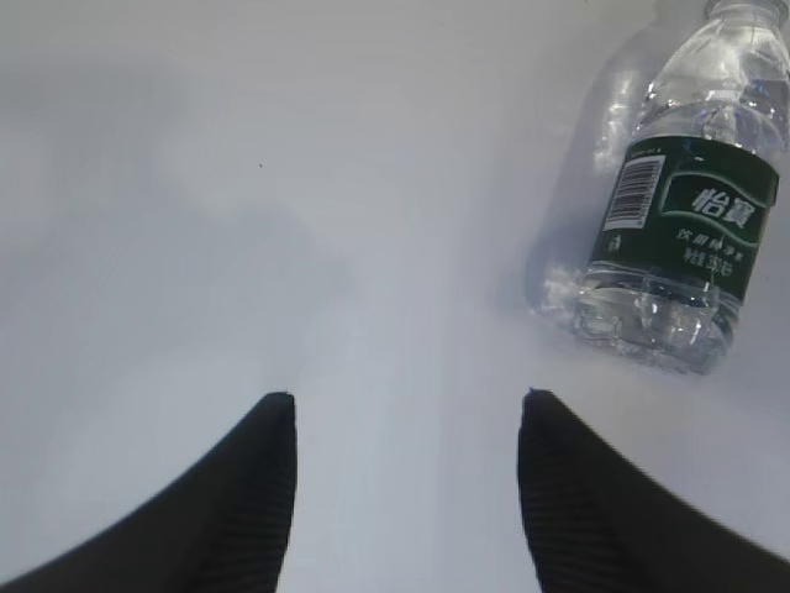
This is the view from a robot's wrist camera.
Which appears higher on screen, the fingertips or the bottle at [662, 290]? the bottle at [662, 290]
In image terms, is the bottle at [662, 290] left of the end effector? nope
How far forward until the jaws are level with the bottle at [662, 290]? 11.0 centimeters
